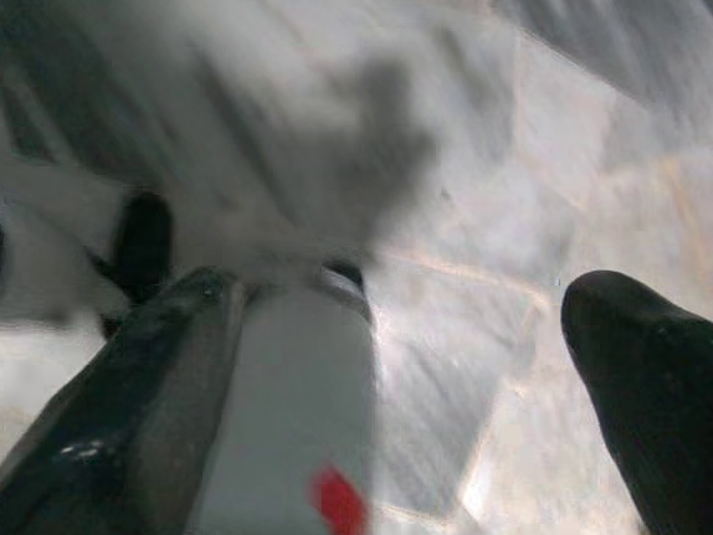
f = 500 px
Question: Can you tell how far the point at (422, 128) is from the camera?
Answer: It's 61.2 cm away.

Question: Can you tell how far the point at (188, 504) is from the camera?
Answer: It's 7.4 cm away.

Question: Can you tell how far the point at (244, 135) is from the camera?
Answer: It's 60.7 cm away.

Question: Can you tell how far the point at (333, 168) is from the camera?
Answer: It's 61.2 cm away.

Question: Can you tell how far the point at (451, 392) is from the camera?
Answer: It's 62.9 cm away.

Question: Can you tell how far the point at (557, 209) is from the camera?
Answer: It's 62.5 cm away.

